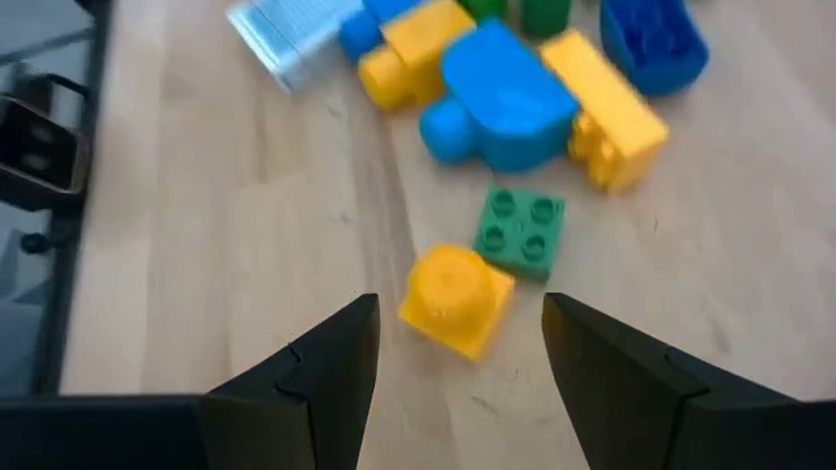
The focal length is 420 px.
In this image, how far are the gripper's fingertips from the small yellow brick at (455,300)? Tell me briefly. My estimate: 1.5 cm.
For alignment with the green brick at (521,229), is a left correction of the hand required? No
